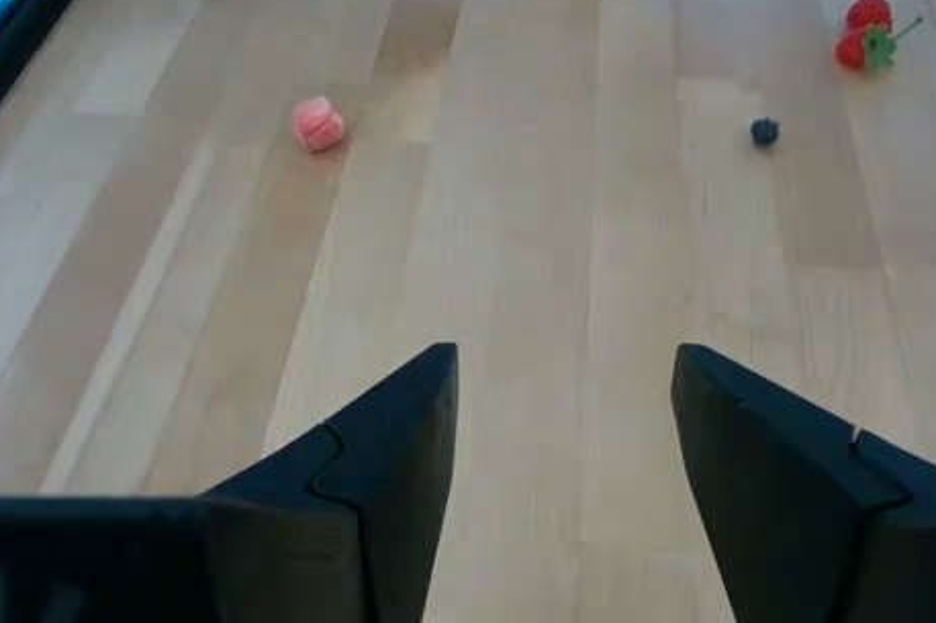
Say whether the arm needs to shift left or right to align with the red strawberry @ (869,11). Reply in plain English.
right
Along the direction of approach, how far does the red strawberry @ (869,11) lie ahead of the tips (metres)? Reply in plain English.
0.322 m.
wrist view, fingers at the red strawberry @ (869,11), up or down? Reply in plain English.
Up, in the camera frame.
